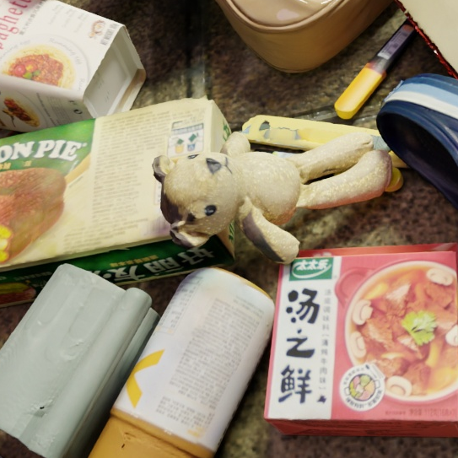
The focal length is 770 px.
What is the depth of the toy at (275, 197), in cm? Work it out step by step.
Edges: (154, 176), (391, 176)
True size ~ 15.3 cm
Apparent size = 391 - 154 = 237 px
Distance = focal length * true size / apparent size = 770 * 15.3 / 237 = 49.7 cm
